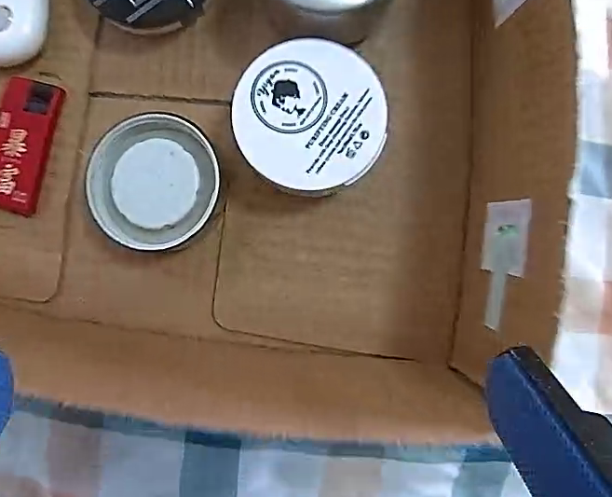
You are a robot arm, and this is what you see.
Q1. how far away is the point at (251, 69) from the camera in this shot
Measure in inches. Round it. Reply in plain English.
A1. In camera coordinates, the point at (251, 69) has a depth of 10 inches.

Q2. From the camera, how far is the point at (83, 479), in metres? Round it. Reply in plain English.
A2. The distance between the lens and the point at (83, 479) is 0.28 metres.

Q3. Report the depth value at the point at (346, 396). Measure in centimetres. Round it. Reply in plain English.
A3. From where the picture was taken, the point at (346, 396) is about 21 centimetres away.

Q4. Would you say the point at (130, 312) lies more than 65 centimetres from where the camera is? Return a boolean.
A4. false

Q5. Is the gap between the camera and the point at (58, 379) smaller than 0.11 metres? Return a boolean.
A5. false

